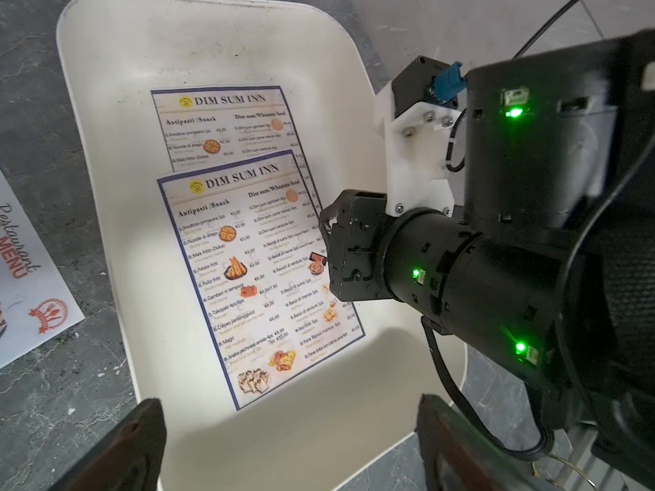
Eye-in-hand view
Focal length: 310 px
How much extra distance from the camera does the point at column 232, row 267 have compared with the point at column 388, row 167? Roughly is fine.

Around 67 millimeters deeper.

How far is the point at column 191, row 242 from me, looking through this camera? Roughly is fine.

The point at column 191, row 242 sits about 263 millimeters away.

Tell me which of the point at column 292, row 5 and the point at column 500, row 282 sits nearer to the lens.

the point at column 500, row 282

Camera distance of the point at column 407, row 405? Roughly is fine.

267 millimeters.

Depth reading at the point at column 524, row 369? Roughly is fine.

Close to 137 millimeters.

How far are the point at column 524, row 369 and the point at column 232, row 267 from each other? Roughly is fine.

Just about 219 millimeters.

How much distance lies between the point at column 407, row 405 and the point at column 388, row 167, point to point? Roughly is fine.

That's roughly 182 millimeters.

